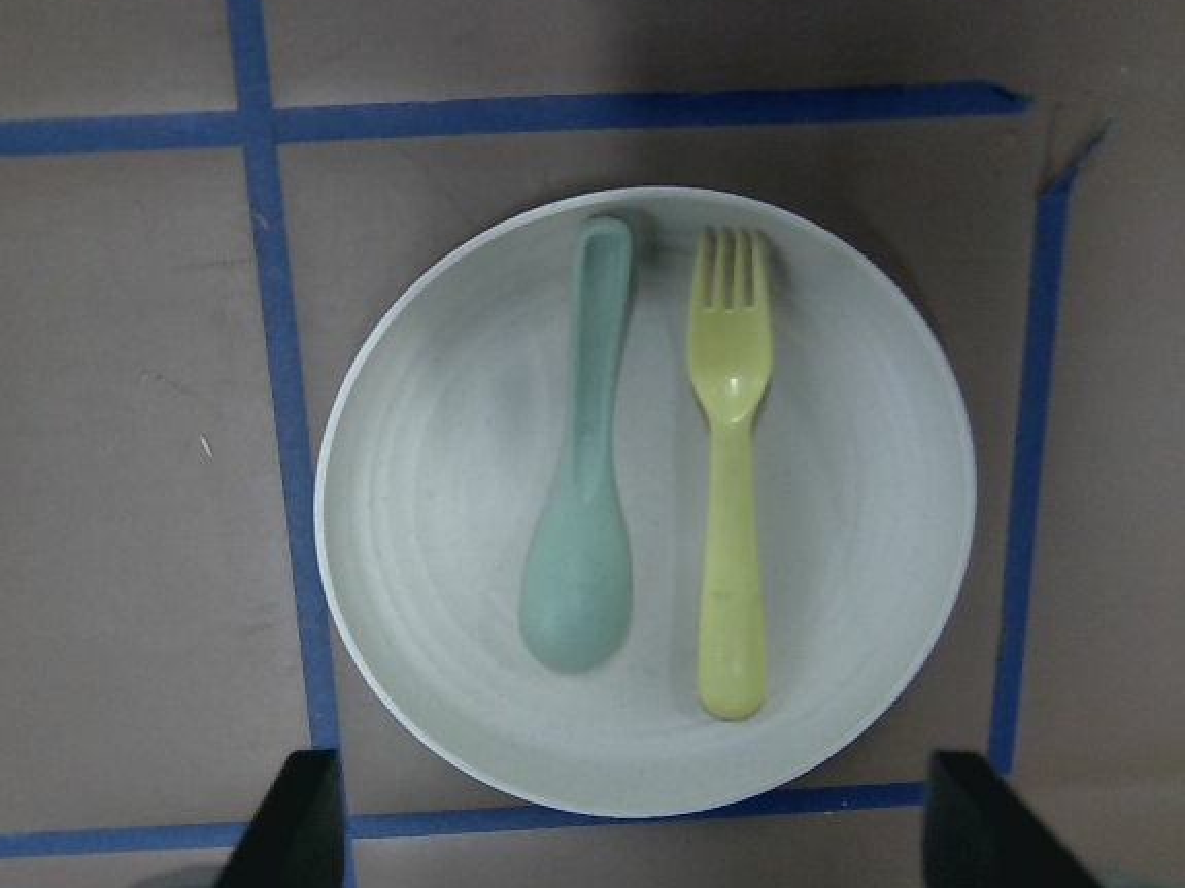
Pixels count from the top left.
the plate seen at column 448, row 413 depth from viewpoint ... 30.4 cm
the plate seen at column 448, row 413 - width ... 20.4 cm
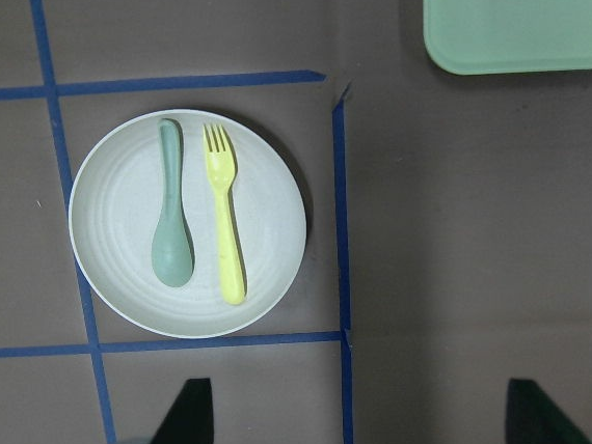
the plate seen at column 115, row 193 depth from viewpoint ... 42.6 cm
